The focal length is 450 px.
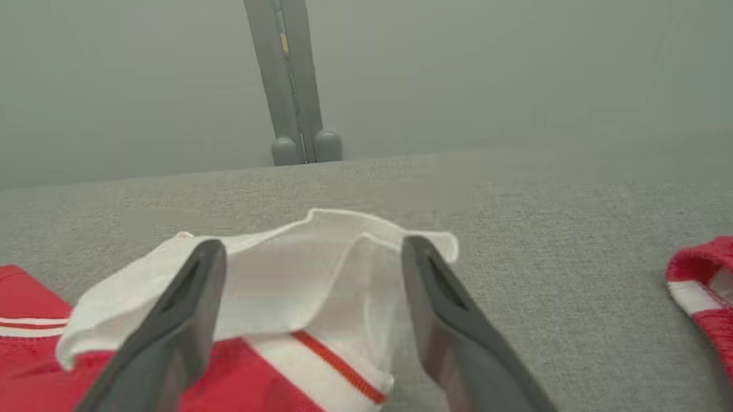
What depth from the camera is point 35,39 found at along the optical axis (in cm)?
55.1

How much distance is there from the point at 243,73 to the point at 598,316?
0.524 metres

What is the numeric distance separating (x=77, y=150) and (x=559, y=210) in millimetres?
687

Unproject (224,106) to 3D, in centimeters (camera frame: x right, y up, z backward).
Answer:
(-20.4, 14.4, -63.2)

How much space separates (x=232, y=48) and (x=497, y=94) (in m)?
0.365

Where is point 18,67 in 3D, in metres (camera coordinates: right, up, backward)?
(-0.493, 0.200, -0.571)

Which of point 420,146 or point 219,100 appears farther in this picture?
point 420,146

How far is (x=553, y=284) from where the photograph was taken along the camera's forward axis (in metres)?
0.243

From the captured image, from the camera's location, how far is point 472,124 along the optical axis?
2.212 ft

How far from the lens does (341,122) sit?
66.5 centimetres

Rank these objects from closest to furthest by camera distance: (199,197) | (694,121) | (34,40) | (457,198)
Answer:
(457,198) < (199,197) < (34,40) < (694,121)

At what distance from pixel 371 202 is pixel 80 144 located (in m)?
0.573

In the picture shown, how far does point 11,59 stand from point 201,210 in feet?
1.631

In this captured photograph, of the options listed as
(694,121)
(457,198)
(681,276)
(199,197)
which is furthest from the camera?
(694,121)

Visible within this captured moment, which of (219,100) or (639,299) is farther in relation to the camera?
(219,100)

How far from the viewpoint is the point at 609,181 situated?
12.50 inches

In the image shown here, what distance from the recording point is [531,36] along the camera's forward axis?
0.605m

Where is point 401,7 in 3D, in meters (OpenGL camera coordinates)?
(0.041, 0.246, -0.574)

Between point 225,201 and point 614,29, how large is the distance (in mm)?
540

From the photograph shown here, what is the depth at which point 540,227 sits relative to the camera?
0.280m

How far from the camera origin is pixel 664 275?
0.246 meters

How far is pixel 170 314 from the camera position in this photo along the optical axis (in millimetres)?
79
